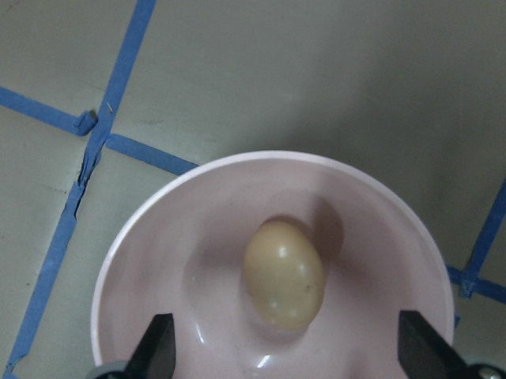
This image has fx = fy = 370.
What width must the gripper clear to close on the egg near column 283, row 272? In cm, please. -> around 4.1cm
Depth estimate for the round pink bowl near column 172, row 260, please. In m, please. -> around 0.198m
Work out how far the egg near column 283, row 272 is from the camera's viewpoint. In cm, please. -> around 18.1cm
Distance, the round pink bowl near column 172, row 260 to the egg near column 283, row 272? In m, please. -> around 0.061m
